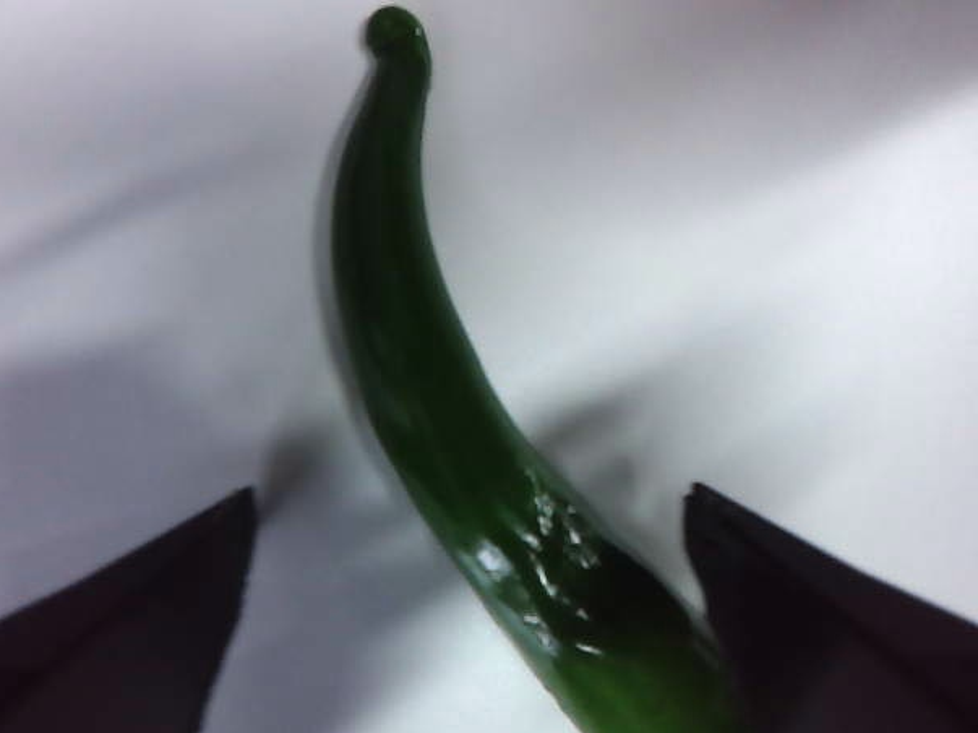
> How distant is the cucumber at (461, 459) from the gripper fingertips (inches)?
Measured from the fingertips, the cucumber at (461, 459) is 0.7 in away.
